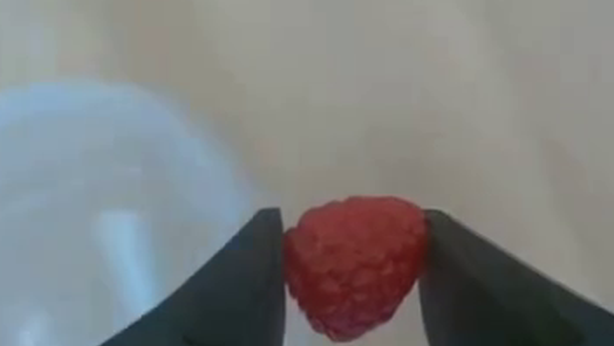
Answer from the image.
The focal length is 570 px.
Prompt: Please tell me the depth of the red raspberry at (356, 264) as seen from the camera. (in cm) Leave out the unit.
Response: 9.4

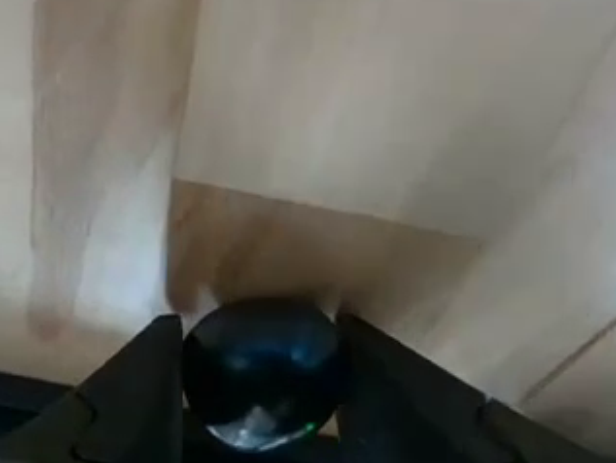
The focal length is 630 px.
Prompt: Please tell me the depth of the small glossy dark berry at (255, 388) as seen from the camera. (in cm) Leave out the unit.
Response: 8.7

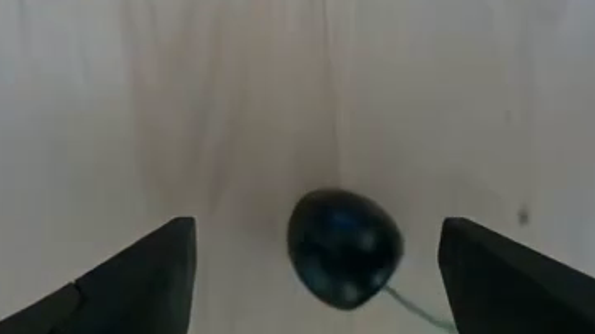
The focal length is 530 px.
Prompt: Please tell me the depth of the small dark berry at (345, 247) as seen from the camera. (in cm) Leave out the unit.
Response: 11.0

